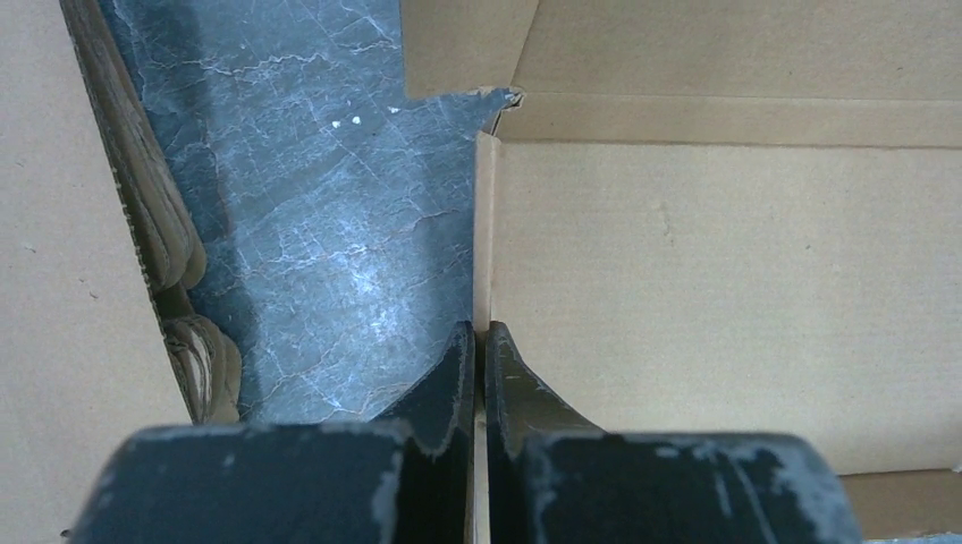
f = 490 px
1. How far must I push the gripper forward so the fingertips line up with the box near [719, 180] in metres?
Something like 0.049 meters.
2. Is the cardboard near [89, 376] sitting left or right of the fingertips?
Pretty sure it's left.
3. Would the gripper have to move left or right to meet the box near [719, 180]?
Hmm, right.
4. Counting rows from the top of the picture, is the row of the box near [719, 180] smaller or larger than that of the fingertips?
The row number is smaller for the box near [719, 180].
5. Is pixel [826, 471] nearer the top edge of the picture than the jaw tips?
No.
